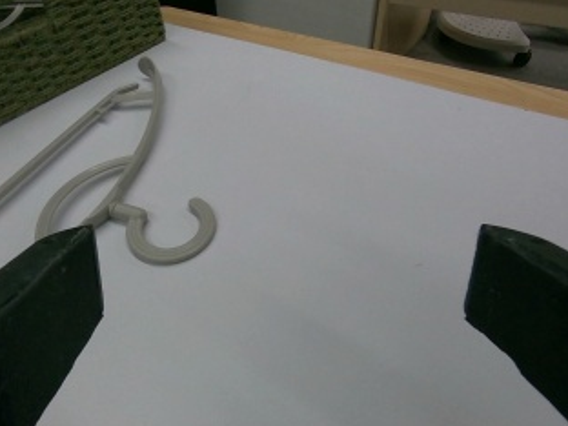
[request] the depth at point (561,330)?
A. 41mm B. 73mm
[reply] B
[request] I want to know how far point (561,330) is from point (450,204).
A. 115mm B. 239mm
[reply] B
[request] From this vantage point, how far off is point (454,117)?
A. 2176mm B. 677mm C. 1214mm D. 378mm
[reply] D
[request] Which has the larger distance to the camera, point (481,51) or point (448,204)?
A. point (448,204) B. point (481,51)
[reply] B
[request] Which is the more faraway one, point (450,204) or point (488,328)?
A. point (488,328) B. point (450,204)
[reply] B
